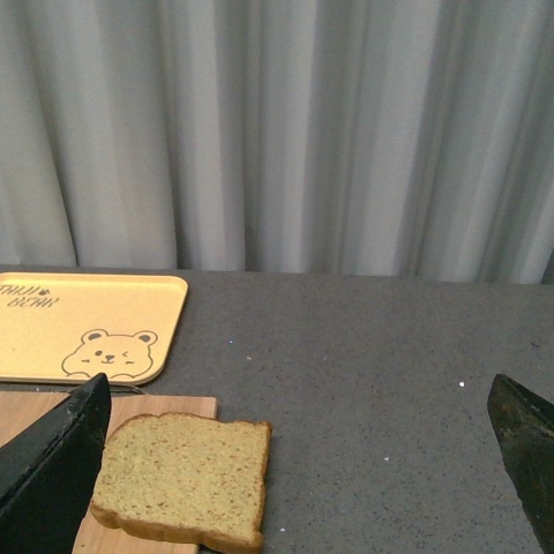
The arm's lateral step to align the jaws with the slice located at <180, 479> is 67 millimetres left.
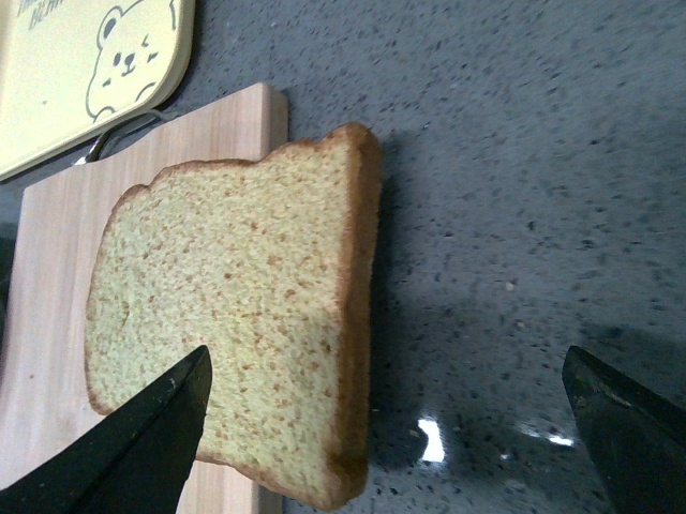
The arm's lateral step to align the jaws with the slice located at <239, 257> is 44 millimetres left.
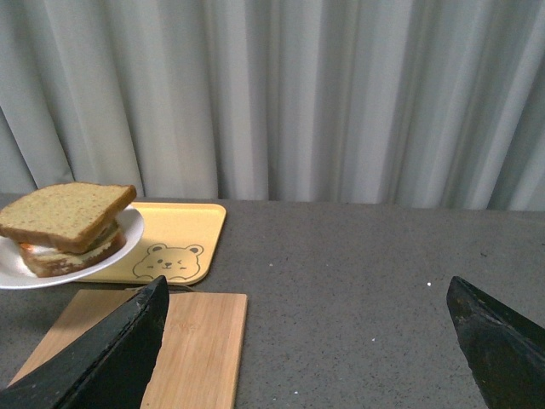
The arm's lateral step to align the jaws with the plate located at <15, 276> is 303 millimetres left.
